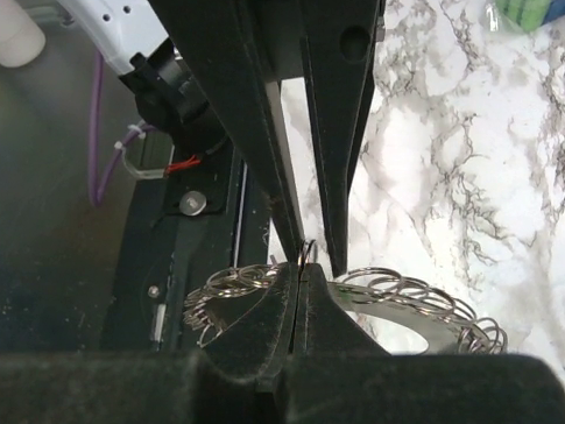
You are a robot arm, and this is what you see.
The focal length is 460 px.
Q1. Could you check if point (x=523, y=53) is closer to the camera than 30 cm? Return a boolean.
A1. false

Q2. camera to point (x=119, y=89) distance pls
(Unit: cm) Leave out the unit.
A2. 62.4

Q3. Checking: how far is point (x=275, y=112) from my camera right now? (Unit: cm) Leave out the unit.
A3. 13.6

